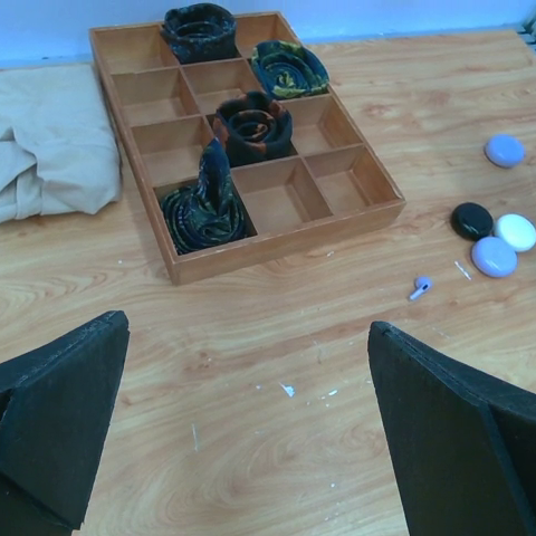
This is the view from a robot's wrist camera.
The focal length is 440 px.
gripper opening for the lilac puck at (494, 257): 0.051 m
